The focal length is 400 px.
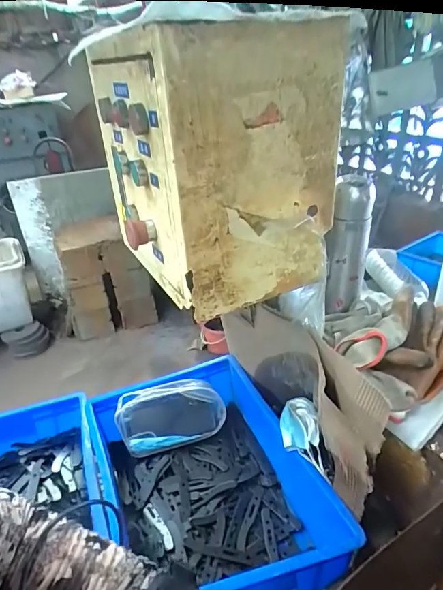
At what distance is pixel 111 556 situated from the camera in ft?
0.930

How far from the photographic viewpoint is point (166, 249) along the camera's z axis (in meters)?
0.487

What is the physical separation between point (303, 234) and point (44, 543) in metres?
0.390

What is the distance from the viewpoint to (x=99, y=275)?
2190 millimetres

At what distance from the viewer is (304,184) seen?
461 millimetres

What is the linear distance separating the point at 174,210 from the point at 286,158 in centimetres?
13.7

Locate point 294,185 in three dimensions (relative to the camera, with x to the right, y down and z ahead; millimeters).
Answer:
(83, -125, 455)

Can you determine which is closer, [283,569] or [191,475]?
[283,569]

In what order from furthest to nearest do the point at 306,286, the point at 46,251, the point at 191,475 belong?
the point at 46,251 → the point at 191,475 → the point at 306,286

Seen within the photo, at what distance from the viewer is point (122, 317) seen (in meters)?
2.307

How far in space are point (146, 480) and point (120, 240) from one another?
1.537m

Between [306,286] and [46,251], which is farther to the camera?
[46,251]

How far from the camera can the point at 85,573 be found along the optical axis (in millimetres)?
268

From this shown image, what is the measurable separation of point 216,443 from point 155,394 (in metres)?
0.157

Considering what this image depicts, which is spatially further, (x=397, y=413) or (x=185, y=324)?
(x=185, y=324)

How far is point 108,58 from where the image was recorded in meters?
0.437

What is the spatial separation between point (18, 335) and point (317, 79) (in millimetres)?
2190

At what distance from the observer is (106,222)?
88.64 inches

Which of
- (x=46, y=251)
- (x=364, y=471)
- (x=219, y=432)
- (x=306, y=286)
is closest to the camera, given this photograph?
(x=364, y=471)

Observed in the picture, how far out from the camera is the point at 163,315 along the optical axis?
7.592 ft

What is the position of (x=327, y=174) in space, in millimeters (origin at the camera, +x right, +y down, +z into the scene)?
(124, -141, 469)

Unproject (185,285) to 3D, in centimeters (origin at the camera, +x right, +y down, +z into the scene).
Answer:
(-4.1, -1.1, 45.1)

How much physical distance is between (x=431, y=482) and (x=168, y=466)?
0.434 m
